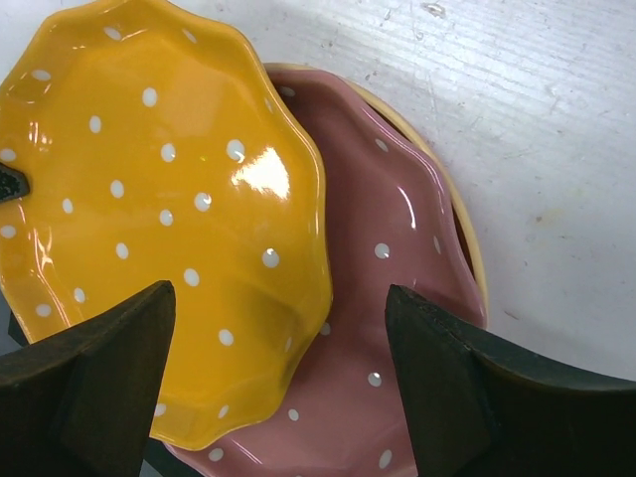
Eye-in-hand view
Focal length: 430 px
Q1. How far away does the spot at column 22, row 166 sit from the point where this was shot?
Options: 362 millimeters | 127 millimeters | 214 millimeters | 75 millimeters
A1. 214 millimeters

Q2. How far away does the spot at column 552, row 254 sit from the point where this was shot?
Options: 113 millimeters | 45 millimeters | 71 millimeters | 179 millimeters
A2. 179 millimeters

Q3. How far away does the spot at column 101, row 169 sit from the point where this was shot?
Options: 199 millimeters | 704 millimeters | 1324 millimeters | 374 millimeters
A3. 199 millimeters

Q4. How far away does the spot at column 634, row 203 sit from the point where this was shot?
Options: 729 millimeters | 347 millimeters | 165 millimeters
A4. 165 millimeters

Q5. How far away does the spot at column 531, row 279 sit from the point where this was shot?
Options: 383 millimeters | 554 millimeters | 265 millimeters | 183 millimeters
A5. 183 millimeters

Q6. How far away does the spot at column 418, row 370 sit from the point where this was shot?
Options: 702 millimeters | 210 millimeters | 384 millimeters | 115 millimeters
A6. 115 millimeters

